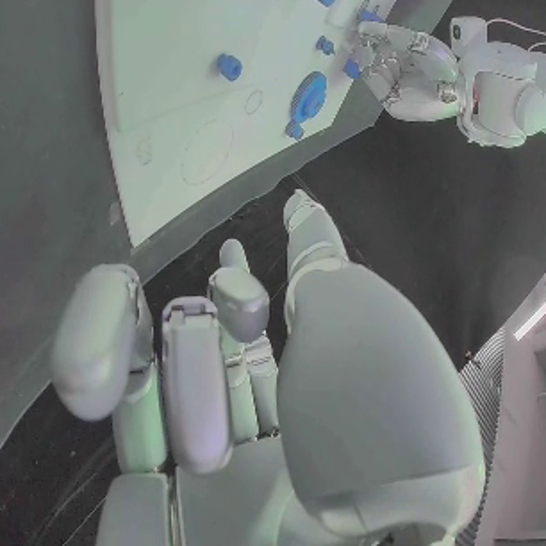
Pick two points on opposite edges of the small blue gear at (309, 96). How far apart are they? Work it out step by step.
Actual size ≈ 5.9 cm
Edge pixels: (297, 121), (321, 73)
Apparent size = √((321 − 297)² + (121 − 73)²) = 54 px
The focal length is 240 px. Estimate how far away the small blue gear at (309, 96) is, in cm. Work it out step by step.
Distance from the camera = focal length × actual size ÷ apparent size = 240 × 5.9 ÷ 54 = 26.2 cm
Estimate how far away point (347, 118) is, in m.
0.470
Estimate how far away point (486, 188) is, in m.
0.815
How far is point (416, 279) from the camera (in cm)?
102.9
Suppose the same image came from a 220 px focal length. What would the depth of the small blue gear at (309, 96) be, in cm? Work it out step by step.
Distance from the camera = focal length × actual size ÷ apparent size = 220 × 5.9 ÷ 54 = 24.0 cm
